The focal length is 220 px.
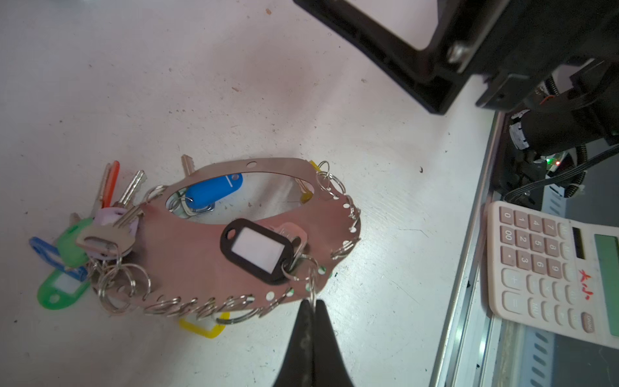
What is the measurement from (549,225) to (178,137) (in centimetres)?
40.4

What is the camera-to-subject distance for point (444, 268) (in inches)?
9.15

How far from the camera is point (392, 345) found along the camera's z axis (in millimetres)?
202

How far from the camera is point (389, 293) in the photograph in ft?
0.696

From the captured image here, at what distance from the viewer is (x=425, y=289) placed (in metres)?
0.222

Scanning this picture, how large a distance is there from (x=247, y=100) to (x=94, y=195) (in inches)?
5.83

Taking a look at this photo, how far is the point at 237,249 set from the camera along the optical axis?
0.124 metres

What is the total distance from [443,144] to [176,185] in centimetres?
29.7

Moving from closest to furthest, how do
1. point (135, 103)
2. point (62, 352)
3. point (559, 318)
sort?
point (62, 352) → point (135, 103) → point (559, 318)

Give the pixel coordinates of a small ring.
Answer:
(313,284)

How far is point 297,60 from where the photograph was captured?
24.9cm

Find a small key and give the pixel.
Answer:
[296,234]

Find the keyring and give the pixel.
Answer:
(186, 248)

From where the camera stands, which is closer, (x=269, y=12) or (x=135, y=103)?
(x=135, y=103)

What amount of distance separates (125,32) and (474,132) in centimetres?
41.2

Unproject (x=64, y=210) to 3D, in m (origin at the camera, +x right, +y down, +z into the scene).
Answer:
(-0.185, 0.012, 0.167)

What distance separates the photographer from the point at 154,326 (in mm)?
163

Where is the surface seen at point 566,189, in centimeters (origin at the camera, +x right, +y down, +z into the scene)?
(37.3, -0.6, 31.3)

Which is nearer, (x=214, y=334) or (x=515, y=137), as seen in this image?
(x=214, y=334)

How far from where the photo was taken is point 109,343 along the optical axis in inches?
6.10

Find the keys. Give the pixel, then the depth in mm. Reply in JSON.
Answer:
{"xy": [107, 239], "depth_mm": 127}
